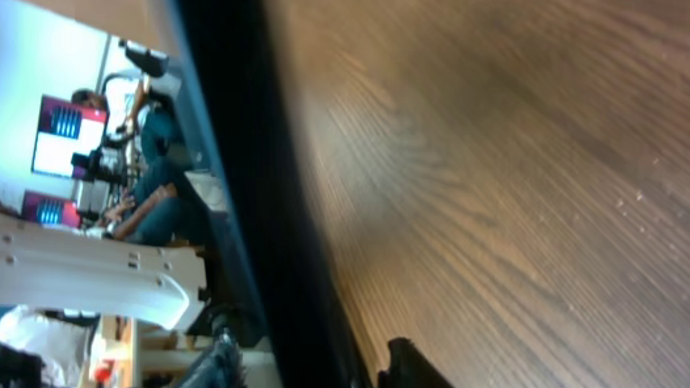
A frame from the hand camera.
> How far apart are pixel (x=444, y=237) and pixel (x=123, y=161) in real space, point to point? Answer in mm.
2531 mm
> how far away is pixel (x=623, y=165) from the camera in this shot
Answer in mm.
273 mm
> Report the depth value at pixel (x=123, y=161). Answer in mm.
2471 mm
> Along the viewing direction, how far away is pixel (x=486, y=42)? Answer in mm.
388 mm
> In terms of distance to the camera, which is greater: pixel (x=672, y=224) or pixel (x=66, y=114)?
Pixel (x=66, y=114)
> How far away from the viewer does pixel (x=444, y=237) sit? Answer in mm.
381 mm
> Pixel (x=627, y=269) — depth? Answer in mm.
260 mm
